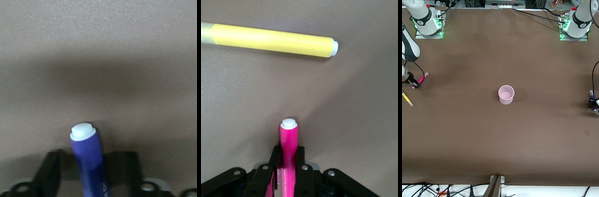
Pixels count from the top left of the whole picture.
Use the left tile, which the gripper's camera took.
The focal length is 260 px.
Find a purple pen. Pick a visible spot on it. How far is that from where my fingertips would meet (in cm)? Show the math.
Where the fingertips would meet: pixel (91, 166), depth ~ 16.4 cm
Purple pen: pixel (86, 157), depth ~ 14.3 cm
Ahead = object depth - fingertip depth = 14.3 - 16.4 = -2.1 cm
Right of the fingertips ~ -0.1 cm
Down from the fingertips ~ -1.3 cm
Straight-line distance = sqrt(ahead**2 + right**2 + down**2) = sqrt((-2.1)**2 + (-0.1)**2 + (-1.3)**2) = 2.5 cm
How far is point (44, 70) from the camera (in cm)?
14.7
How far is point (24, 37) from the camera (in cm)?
14.5
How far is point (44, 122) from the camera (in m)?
0.152
